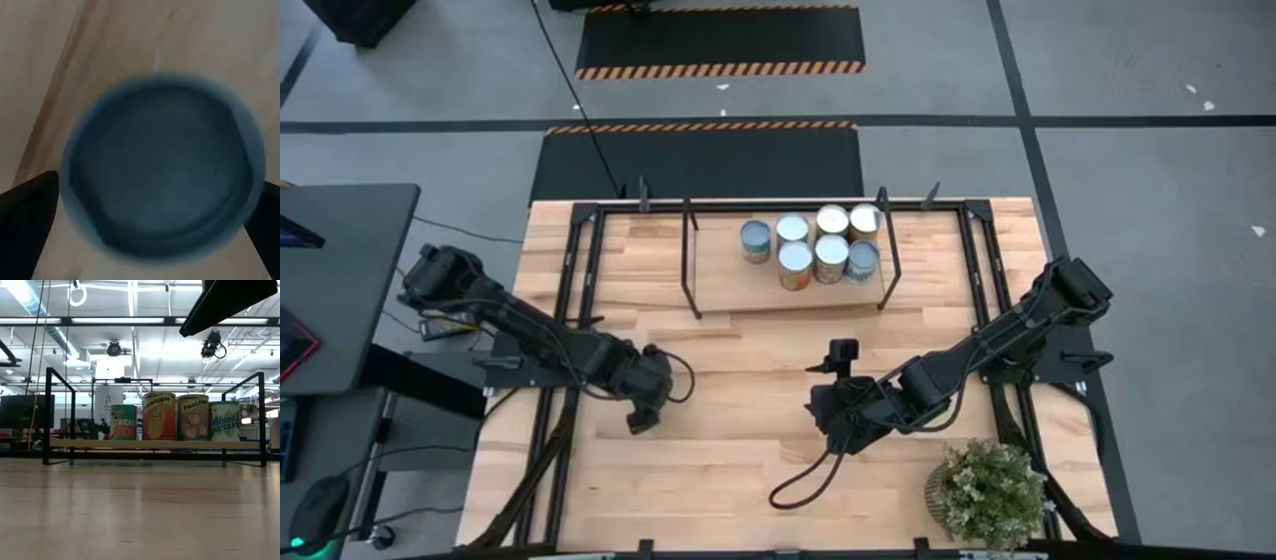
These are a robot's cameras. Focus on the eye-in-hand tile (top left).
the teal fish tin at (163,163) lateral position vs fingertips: Right 0.1 in
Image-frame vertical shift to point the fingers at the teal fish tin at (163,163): Up
